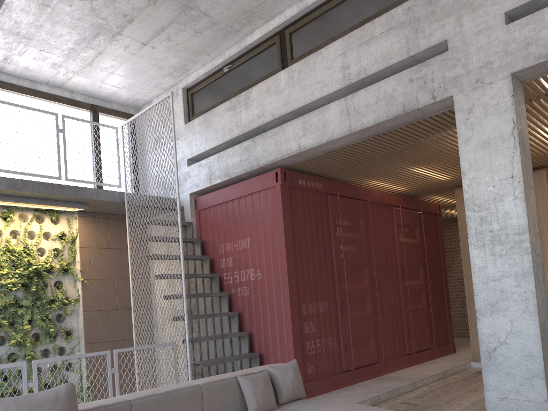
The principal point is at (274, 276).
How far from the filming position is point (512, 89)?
13.6ft

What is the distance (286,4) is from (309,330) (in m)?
4.21

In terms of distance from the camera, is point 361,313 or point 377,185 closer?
point 361,313

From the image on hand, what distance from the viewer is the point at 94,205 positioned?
7.09 metres

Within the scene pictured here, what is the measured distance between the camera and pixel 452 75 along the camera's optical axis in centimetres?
452

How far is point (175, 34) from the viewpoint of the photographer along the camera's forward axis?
6.35m

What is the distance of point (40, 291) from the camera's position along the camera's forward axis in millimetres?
7005

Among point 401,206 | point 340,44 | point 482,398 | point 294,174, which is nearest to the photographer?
point 340,44

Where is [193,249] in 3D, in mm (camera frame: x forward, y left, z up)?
(7435, 1276, 421)

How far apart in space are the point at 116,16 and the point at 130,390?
5474 millimetres

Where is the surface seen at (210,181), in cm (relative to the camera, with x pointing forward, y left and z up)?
(713, 96, 144)

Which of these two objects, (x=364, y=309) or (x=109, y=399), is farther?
(x=364, y=309)

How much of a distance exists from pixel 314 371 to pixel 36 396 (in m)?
4.18

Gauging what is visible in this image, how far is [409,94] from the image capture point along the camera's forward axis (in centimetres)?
483

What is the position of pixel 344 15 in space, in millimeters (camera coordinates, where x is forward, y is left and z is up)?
(5503, -831, 3054)

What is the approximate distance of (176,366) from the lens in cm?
602

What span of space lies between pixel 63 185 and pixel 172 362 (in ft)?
9.35

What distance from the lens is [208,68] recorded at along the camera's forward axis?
7125 millimetres

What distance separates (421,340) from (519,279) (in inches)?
183

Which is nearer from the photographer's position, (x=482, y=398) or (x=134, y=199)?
(x=482, y=398)

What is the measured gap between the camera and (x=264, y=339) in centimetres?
655

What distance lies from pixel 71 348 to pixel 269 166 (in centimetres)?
413

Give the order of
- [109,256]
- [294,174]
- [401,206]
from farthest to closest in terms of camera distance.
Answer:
[401,206], [109,256], [294,174]
